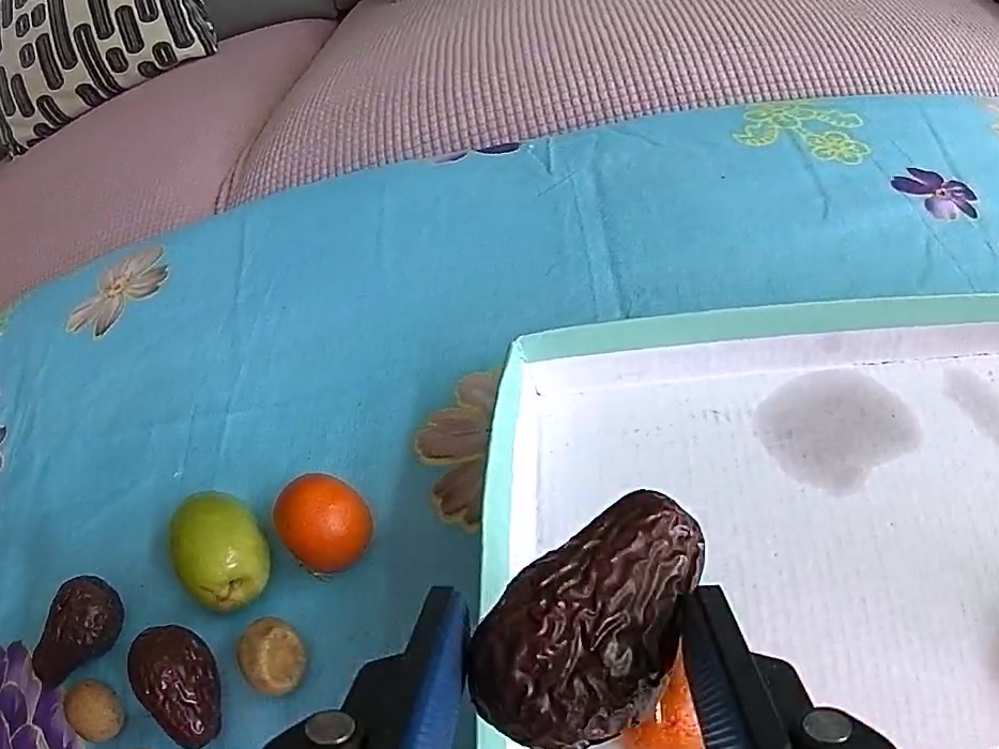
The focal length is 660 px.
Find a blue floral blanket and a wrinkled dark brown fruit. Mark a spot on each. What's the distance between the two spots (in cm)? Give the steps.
Blue floral blanket: at (337, 325), depth ≈ 29.9 cm
Wrinkled dark brown fruit: at (574, 648), depth ≈ 11.4 cm
Offset in the image plane ≈ 14.5 cm
Depth offset = 29.9 - 11.4 = 18.5 cm
Total distance = √(offset in the image plane² + depth offset²) = √(14.5² + 18.5²) = 23.5 cm
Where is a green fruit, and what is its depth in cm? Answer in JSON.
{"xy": [218, 552], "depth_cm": 20.6}
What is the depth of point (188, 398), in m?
0.29
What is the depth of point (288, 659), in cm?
19.6
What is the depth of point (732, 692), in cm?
8.9
